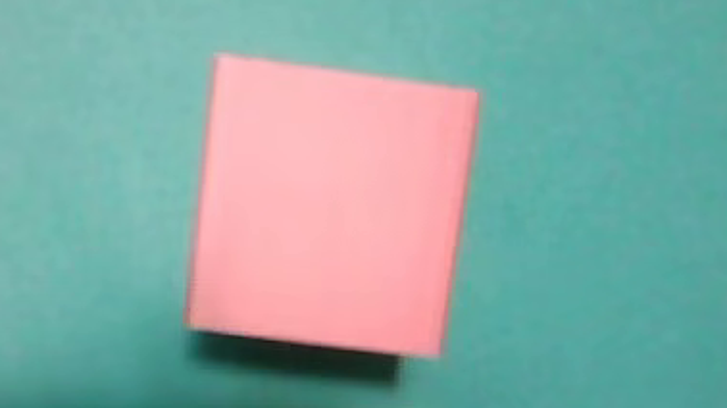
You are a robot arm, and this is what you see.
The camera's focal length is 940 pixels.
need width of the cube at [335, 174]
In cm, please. 3.0 centimetres
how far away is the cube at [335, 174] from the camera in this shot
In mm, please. 109 millimetres
